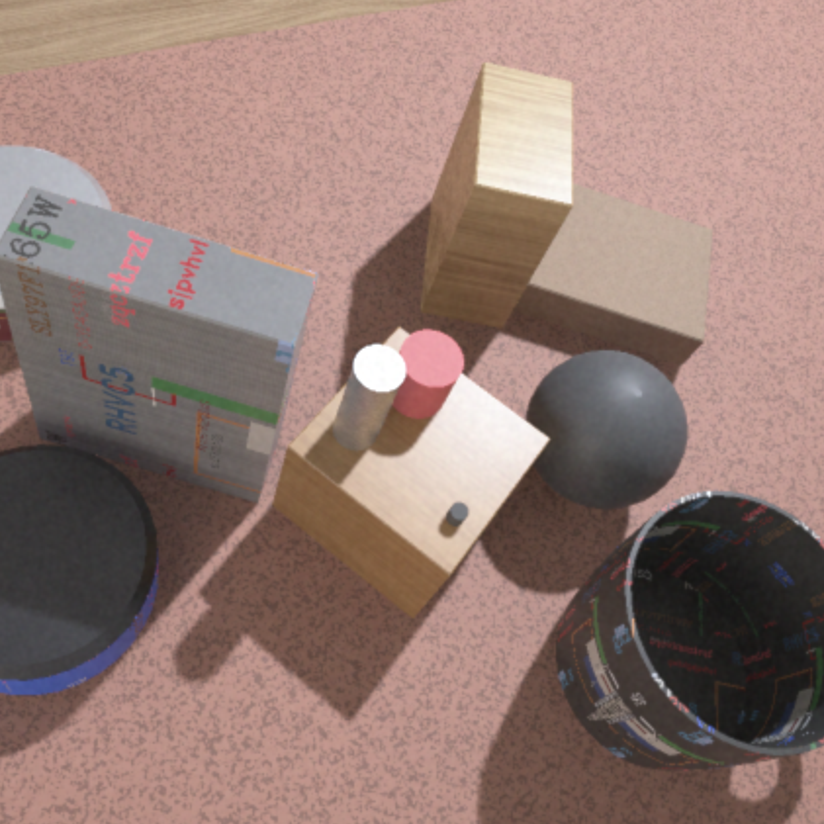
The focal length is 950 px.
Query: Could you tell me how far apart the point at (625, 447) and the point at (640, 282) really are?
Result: about 0.12 meters
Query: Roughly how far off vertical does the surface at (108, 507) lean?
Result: about 90 deg
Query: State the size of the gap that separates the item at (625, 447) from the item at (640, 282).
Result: about 0.04 meters
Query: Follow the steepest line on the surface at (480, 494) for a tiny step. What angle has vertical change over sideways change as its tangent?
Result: about 0 deg
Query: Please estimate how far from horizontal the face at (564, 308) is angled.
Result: about 89 deg
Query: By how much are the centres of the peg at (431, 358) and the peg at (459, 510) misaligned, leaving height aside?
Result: about 0.05 meters
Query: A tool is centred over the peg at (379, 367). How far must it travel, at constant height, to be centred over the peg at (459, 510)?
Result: about 0.05 meters
